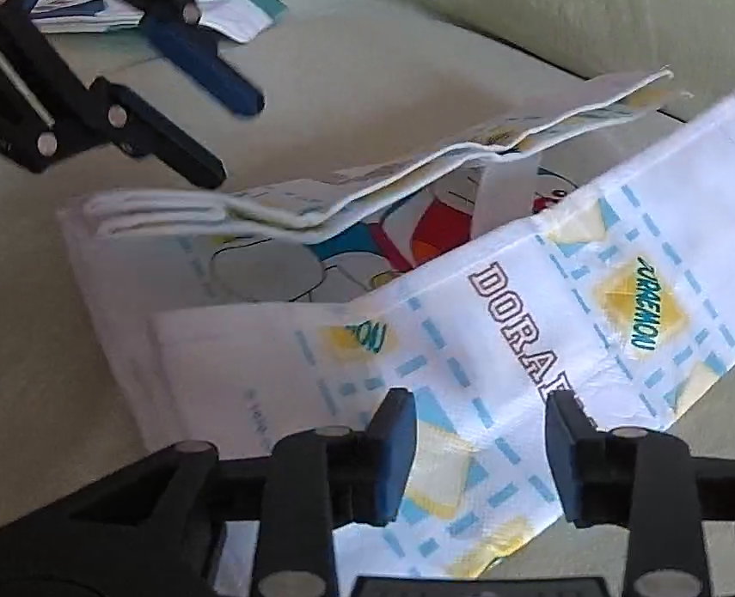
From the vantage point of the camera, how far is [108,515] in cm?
7.8

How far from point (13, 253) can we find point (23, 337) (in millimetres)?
62

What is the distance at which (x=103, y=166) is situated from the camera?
33.2cm

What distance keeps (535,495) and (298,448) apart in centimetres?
10.8

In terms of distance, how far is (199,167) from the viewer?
0.720 ft

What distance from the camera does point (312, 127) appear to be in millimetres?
363

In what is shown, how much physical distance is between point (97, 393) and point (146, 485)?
15.6cm

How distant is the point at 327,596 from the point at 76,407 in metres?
0.193

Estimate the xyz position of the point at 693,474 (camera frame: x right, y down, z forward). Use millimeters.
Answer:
(45, 26, 78)

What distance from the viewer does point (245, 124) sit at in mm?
363

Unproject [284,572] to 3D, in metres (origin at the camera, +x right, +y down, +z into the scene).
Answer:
(-0.010, 0.029, 0.063)

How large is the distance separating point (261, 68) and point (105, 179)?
6.48 inches

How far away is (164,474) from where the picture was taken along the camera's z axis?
89mm

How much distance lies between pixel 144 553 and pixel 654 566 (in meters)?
0.055

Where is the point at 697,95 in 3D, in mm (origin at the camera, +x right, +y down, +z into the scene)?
(261, -163, 441)

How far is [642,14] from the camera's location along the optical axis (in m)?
0.446

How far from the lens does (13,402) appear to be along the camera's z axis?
220 mm

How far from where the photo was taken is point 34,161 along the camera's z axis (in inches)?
6.99
